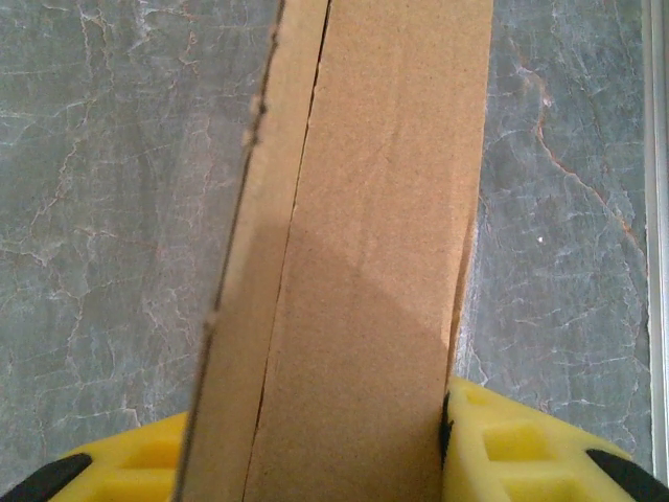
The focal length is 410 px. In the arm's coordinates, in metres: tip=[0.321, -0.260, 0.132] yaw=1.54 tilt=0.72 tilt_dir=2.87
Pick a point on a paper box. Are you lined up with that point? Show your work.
Paper box: pixel (366, 261)
Spot straight below the gripper: (334, 404)
Gap right in the image ≈ 0.001 m
Gap up in the image ≈ 0.027 m
Image right, in the arm's axes = (cos(yaw), sin(yaw)) = (cos(1.54), sin(1.54)) = (0.031, 1.000)
Image up, in the arm's axes = (-sin(yaw), cos(yaw)) = (-1.000, 0.031)
Move = gap right × image right + gap up × image up = 0.001 × (0.031, 1.000) + 0.027 × (-1.000, 0.031) = (-0.027, 0.002) m
New position = tip + move = (0.321, -0.260) + (-0.027, 0.002) = (0.294, -0.258) m
Length of the move = √((-0.027)² + 0.002²) = 0.027 m
Lined up (within 0.02 m)? 0.027 ≥ 0.02, so no
